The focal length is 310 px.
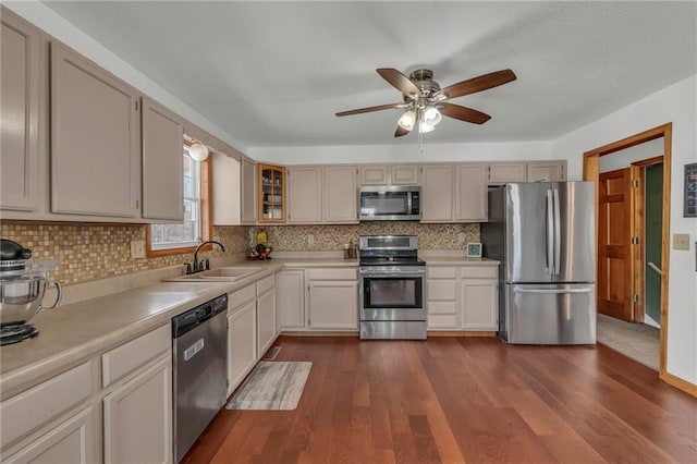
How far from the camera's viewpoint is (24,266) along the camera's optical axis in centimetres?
111

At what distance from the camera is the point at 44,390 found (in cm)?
94

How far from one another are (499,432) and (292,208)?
3.10m

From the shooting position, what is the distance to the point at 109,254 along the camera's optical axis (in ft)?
6.57

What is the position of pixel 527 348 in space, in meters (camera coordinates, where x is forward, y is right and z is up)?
(3.34, 1.92, -1.24)

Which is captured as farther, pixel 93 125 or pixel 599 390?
pixel 599 390

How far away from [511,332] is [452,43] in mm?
2967

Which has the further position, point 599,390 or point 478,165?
point 478,165

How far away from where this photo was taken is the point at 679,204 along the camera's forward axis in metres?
2.46

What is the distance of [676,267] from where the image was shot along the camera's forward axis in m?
2.48

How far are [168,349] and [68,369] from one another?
545mm

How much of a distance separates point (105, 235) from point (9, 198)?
2.98ft

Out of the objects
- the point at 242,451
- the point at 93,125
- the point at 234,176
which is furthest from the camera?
the point at 234,176

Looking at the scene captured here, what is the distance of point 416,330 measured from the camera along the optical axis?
3.58 m

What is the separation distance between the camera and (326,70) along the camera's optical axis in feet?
7.22

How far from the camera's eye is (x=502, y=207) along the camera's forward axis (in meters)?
3.52

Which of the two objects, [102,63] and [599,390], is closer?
[102,63]

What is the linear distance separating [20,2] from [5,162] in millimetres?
1019

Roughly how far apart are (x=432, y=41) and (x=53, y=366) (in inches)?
89.8

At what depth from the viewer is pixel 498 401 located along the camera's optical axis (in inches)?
90.6

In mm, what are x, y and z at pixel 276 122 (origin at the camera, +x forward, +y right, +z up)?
(3260, -755, 1142)

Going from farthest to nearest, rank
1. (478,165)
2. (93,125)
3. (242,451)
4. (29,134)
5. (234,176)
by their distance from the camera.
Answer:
(478,165) → (234,176) → (242,451) → (93,125) → (29,134)

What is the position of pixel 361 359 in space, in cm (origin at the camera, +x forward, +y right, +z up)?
(305, 12, -125)
